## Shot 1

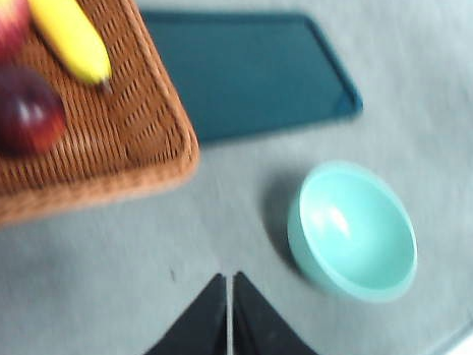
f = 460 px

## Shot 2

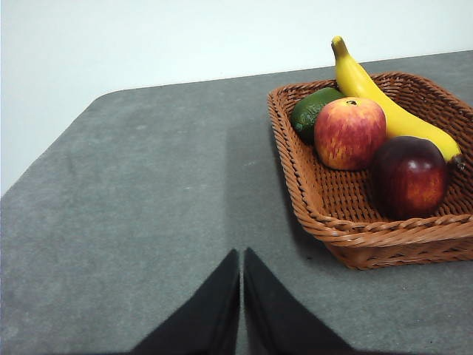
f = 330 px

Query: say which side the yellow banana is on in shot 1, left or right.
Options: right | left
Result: left
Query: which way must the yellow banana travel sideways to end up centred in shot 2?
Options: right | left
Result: left
